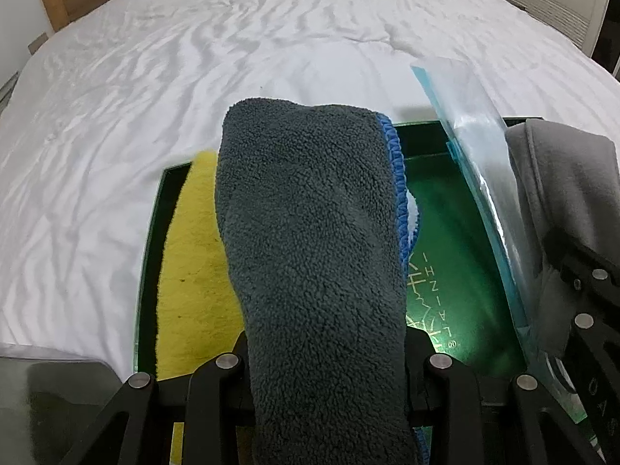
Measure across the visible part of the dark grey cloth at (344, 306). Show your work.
Physical size ≈ 4.5 cm
Edge pixels: (244, 318), (405, 300)
Size in the image = √((405 − 244)² + (318 − 300)²) = 162 px
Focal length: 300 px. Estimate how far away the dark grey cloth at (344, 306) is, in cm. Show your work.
Depth = focal length × physical size ÷ size in the image = 300 × 4.5 ÷ 162 = 8.3 cm
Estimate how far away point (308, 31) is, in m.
0.34
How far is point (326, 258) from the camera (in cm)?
7.6
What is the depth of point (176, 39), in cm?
40.3
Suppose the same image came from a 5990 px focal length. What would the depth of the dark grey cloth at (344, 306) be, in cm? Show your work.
Depth = focal length × physical size ÷ size in the image = 5990 × 4.5 ÷ 162 = 166.4 cm
